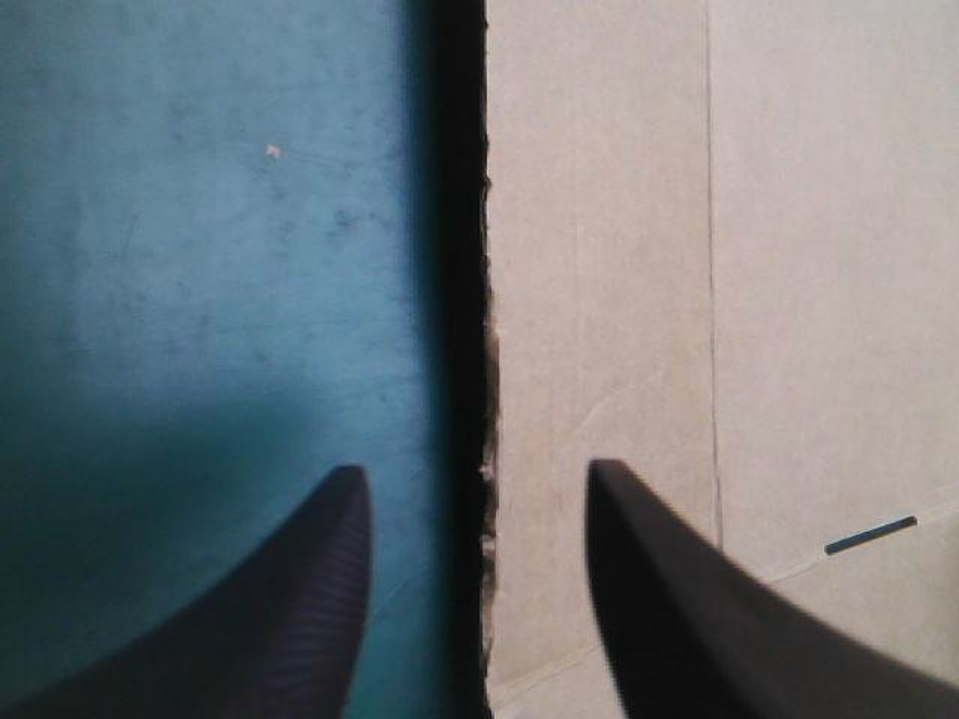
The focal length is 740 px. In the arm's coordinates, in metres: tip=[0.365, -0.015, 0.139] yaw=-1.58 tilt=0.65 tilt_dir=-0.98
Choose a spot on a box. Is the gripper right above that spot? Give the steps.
Box: pixel (719, 300)
Going straight down, the gripper lands at: (326, 453)
Error right in the image ≈ 0.145 m
Error up in the image ≈ 0.035 m
Image right, in the arm's axes = (cos(yaw), sin(yaw)) = (cos(-1.58), sin(-1.58)) = (-0.009, -1.000)
Image up, in the arm's axes = (-sin(yaw), cos(yaw)) = (1.000, -0.009)
Move = error right * image right + error up * image up = 0.145 * (-0.009, -1.000) + 0.035 * (1.000, -0.009) = (0.034, -0.145) m
New position = tip + move = (0.365, -0.015) + (0.034, -0.145) = (0.399, -0.160) m
Distance to move = sqrt(0.034^2 + (-0.145)^2) = 0.149 m
Lined up (within 0.02 m)? 0.149 >= 0.02, so no
